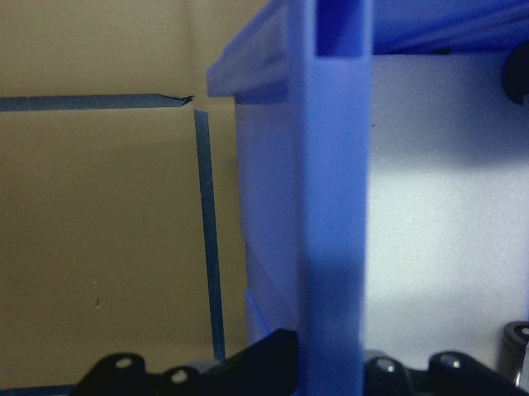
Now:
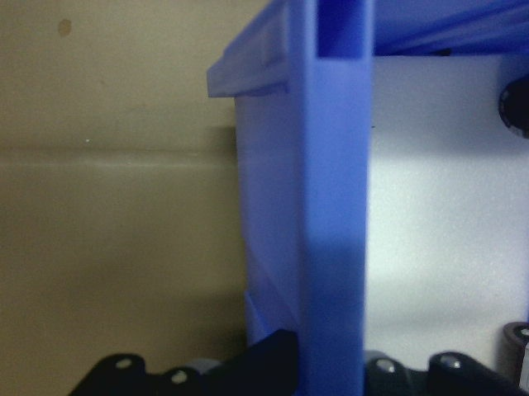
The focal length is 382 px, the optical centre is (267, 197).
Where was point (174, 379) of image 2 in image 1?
on the gripper
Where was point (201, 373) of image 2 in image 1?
on the gripper
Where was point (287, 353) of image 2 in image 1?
on the gripper
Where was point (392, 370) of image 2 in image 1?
on the gripper
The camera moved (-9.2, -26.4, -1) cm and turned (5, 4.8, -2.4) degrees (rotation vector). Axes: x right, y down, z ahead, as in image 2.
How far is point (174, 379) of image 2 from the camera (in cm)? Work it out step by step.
Same point in image 1: it moves with the camera, so can't triangulate
Depth by eye ≈ 10.9 cm
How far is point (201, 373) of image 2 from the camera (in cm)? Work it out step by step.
Same point in image 1: it moves with the camera, so can't triangulate
Depth by eye ≈ 10.8 cm
